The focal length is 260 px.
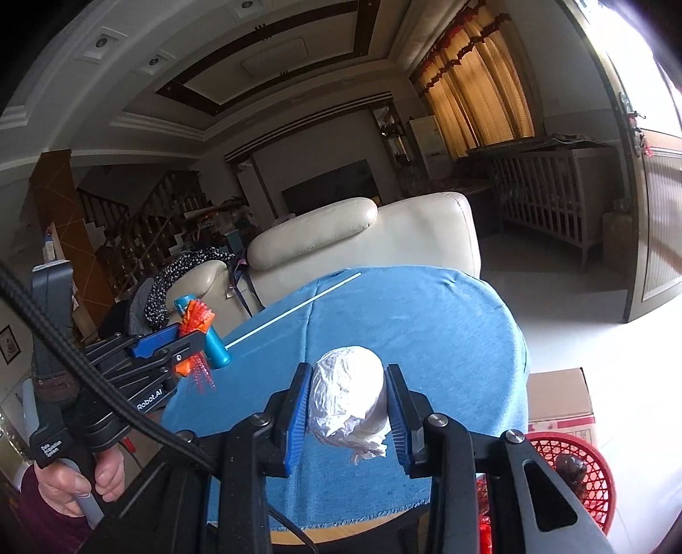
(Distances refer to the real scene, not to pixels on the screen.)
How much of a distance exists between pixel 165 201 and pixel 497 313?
4.595 metres

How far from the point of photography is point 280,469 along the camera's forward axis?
0.206 ft

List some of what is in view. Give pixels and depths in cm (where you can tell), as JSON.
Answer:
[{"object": "orange bag", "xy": [194, 324], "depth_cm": 20.3}, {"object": "cardboard box", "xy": [559, 396], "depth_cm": 38.3}, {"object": "basket", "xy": [597, 477]}]

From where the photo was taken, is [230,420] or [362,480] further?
[230,420]

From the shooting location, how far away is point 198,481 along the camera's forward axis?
0.173 feet

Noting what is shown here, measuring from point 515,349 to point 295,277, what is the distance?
0.812 metres

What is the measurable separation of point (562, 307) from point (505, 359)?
127.8cm

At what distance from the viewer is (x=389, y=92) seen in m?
3.730

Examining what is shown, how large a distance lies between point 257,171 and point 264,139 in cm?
63.9

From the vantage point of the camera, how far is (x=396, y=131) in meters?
4.119

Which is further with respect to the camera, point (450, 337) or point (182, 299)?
point (182, 299)

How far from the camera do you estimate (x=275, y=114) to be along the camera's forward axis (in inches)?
152.66

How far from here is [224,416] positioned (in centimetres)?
46.2

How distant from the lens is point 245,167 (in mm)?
4374

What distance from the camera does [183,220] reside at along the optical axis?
3.569m

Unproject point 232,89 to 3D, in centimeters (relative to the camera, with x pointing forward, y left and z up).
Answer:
(254.1, 161.2, 299.8)

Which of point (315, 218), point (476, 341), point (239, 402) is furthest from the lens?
point (315, 218)

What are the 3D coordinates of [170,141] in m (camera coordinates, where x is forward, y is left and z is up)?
(2.814, 2.721, 2.471)
